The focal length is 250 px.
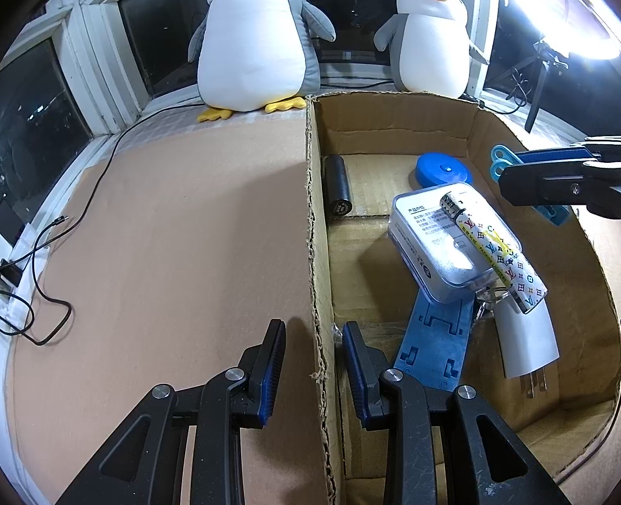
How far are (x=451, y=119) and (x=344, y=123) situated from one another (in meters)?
0.103

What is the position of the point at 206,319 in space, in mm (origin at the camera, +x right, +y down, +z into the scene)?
(-67, 42, 145)

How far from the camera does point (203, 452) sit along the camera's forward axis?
44mm

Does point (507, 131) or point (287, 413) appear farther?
point (507, 131)

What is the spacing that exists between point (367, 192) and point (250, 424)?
6.55 inches

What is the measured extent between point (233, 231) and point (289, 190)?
58 millimetres

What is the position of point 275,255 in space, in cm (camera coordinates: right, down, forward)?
(-2.3, 0.2, 16.6)

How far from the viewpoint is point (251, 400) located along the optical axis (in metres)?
0.069

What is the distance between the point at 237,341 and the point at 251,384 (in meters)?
0.067

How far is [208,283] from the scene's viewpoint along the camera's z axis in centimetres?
15.9

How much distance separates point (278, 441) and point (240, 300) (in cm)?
8.8

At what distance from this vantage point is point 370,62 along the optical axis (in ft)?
1.135

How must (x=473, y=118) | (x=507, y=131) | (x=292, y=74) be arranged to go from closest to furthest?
(x=507, y=131) → (x=473, y=118) → (x=292, y=74)

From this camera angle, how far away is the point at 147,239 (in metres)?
0.187

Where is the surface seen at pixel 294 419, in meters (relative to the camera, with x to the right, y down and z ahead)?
(-0.009, 0.087, 0.110)

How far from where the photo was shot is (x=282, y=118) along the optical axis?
27.8 cm

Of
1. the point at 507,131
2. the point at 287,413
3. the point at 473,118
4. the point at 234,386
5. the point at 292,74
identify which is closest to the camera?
the point at 234,386

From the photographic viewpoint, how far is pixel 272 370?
83mm

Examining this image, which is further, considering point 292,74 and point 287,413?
point 292,74

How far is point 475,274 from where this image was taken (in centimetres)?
10.7

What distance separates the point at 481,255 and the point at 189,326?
0.180 m

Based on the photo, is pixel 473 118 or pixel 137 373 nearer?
pixel 137 373

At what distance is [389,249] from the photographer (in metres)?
0.156
